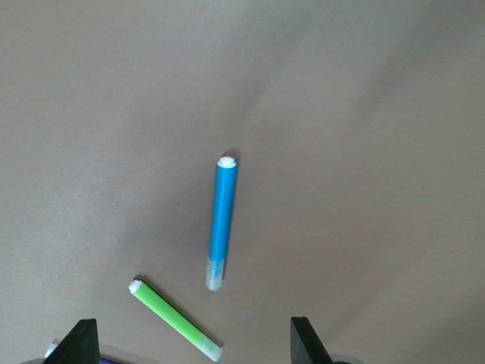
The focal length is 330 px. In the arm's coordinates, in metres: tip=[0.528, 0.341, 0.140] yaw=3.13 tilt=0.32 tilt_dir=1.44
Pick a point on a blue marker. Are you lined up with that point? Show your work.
Blue marker: at (226, 169)
Where the gripper would land: (208, 205)
Offset right in the picture ≈ 0.016 m
Offset up in the picture ≈ 0.038 m
Picture right, in the arm's axes = (cos(yaw), sin(yaw)) = (cos(3.13), sin(3.13)) = (-1.000, 0.012)
Picture up, in the arm's axes = (-sin(yaw), cos(yaw)) = (-0.012, -1.000)
Move = offset right × picture right + offset up × picture up = 0.016 × (-1.000, 0.012) + 0.038 × (-0.012, -1.000) = (-0.016, -0.038) m
Goal = tip + move = (0.528, 0.341) + (-0.016, -0.038) = (0.512, 0.303) m
Length of the move = √((-0.016)² + (-0.038)²) = 0.041 m
Lined up (within 0.02 m)? 0.041 ≥ 0.02, so no
